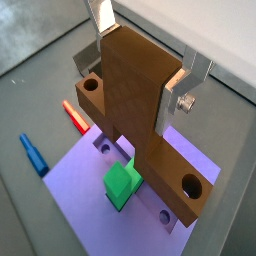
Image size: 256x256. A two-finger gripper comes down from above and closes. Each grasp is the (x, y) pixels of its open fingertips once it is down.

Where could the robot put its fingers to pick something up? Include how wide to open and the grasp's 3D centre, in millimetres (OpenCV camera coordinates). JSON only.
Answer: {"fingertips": [[25, 163], [42, 146]], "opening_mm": 44, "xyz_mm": [-210, 44, 358]}

